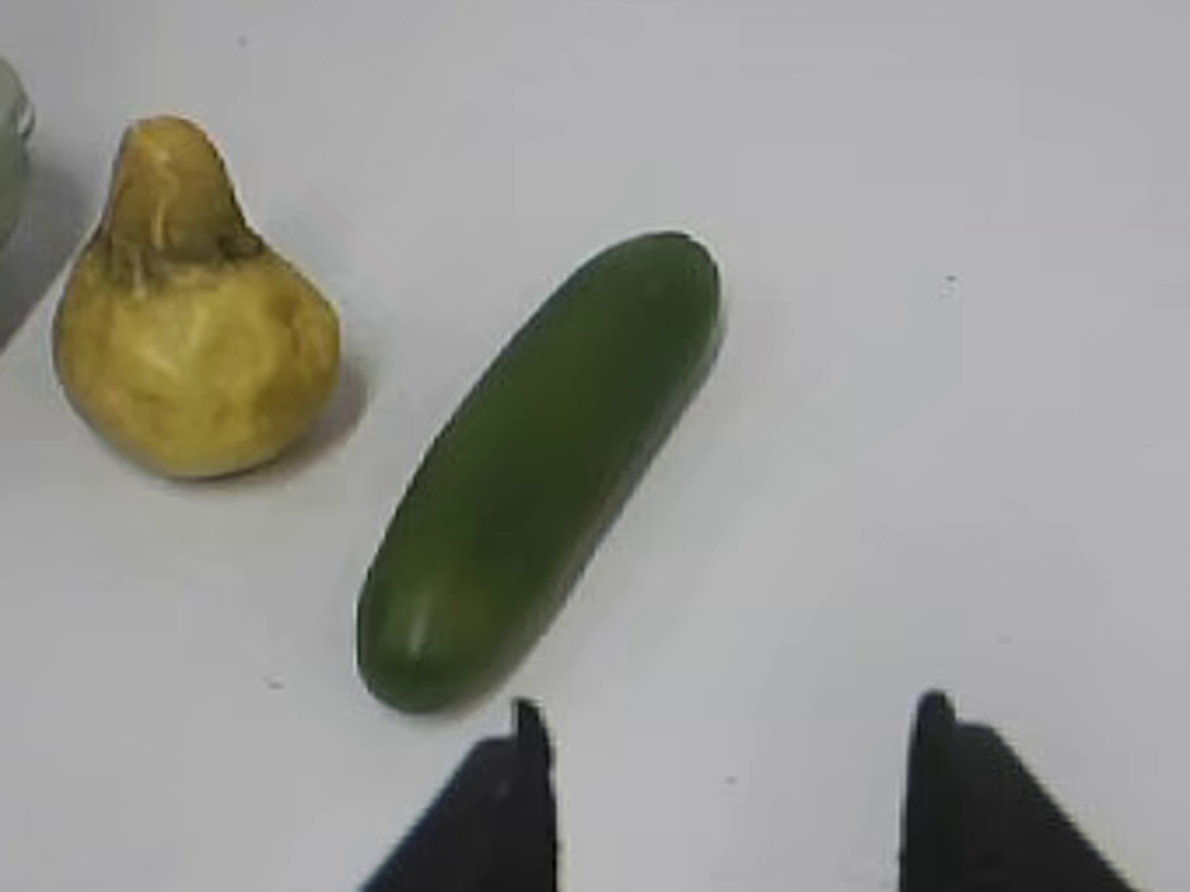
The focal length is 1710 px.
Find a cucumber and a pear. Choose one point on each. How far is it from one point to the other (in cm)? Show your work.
Cucumber: pixel (540, 463), depth ~ 43.0 cm
Pear: pixel (194, 316), depth ~ 42.4 cm
Offset across the image ~ 9.2 cm
Depth offset = 43.0 - 42.4 = 0.6 cm
Straight-line distance = sqrt(offset across the image**2 + depth offset**2) = sqrt(9.2**2 + 0.6**2) = 9.2 cm
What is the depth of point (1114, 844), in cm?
41.7
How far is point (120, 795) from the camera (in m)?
0.40
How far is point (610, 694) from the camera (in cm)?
43.1
